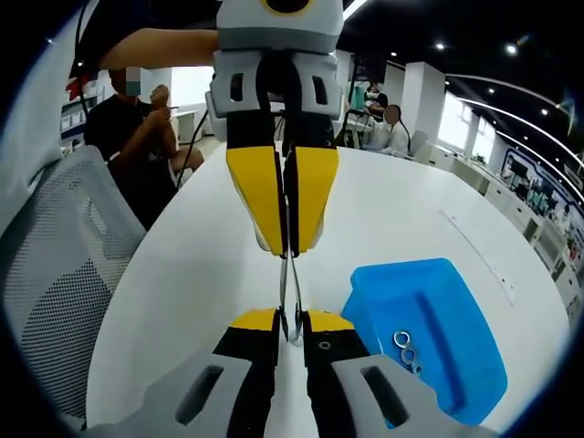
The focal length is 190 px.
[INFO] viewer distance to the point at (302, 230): 80 millimeters
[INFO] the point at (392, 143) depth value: 1890 millimeters
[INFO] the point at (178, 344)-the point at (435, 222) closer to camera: The point at (178, 344)
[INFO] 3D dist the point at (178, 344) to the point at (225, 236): 144 millimeters
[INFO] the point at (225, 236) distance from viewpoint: 232 millimeters
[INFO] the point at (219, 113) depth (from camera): 77 millimeters
